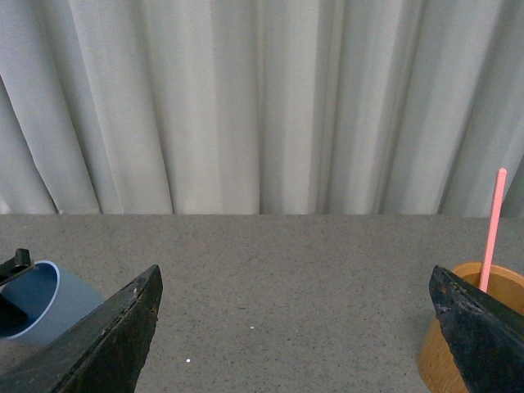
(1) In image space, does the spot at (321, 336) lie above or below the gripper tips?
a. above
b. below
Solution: b
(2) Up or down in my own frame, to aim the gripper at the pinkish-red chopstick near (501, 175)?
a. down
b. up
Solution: a
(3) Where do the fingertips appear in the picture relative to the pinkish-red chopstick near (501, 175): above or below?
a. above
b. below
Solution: b
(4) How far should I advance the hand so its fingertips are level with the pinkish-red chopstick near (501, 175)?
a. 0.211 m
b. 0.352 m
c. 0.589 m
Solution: a
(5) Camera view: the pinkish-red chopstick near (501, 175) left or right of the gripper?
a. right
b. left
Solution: a
